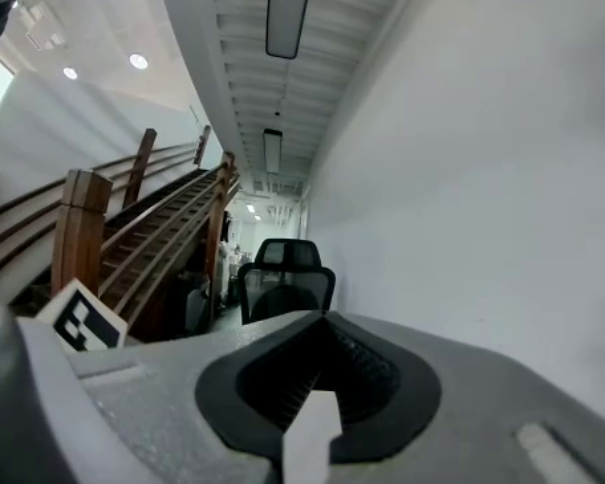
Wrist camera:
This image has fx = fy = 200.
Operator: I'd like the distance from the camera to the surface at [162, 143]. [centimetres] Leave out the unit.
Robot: 312.0
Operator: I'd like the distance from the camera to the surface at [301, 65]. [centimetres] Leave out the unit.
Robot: 125.6
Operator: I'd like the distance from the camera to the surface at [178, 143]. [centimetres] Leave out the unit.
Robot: 363.5
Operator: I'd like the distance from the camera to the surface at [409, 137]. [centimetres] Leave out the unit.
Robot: 58.6
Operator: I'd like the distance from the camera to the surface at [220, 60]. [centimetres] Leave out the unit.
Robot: 120.3
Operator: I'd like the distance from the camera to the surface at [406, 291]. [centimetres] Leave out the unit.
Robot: 58.0
